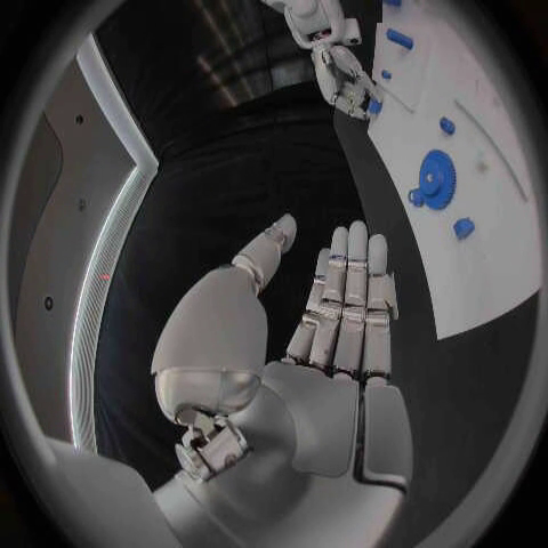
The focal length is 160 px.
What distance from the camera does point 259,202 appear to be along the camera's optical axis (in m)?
0.814

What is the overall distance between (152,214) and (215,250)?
75.6 centimetres

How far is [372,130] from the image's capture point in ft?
0.869

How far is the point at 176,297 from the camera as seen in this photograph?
687mm

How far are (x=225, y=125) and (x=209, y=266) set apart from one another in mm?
1164

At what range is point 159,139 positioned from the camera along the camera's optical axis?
1016 mm

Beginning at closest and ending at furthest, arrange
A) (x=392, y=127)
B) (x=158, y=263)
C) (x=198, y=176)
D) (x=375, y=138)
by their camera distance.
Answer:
1. (x=392, y=127)
2. (x=375, y=138)
3. (x=158, y=263)
4. (x=198, y=176)

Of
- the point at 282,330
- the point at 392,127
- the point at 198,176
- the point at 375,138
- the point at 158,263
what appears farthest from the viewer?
the point at 198,176

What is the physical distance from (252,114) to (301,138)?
547 mm

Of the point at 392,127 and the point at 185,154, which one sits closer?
the point at 392,127

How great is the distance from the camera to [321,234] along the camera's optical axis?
697 mm

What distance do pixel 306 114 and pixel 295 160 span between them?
1.596ft

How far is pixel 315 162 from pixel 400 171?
30.63 inches

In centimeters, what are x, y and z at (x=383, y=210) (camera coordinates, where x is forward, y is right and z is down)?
(29.5, 24.2, -11.5)

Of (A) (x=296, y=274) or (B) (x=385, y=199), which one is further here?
(A) (x=296, y=274)

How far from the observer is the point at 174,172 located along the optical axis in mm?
1096

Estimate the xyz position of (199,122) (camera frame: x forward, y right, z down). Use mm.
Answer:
(1062, -717, -1111)

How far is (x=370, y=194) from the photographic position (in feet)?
1.153

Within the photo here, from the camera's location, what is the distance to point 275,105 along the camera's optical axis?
102.5 centimetres

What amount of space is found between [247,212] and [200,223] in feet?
0.960

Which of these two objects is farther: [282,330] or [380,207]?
[282,330]

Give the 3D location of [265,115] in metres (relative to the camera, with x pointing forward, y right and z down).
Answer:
(1.092, -0.103, -1.106)

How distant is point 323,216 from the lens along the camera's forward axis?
72.8cm
